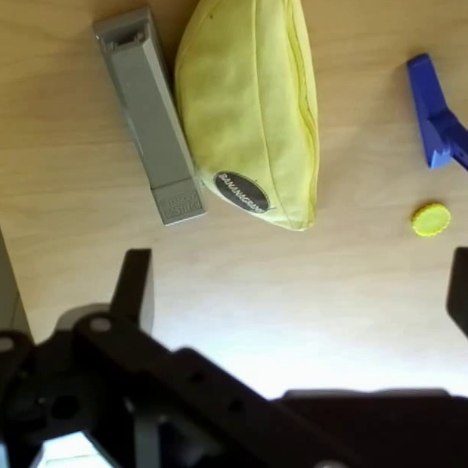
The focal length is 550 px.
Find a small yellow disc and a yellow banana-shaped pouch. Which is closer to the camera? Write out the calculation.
Small yellow disc: pixel (430, 217), depth ≈ 47.2 cm
Yellow banana-shaped pouch: pixel (243, 69), depth ≈ 32.9 cm
Compare the depths: 32.9 < 47.2
Closer to the camera: yellow banana-shaped pouch
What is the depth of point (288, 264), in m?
0.492
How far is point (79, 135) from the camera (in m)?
0.390
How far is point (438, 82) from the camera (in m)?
0.386
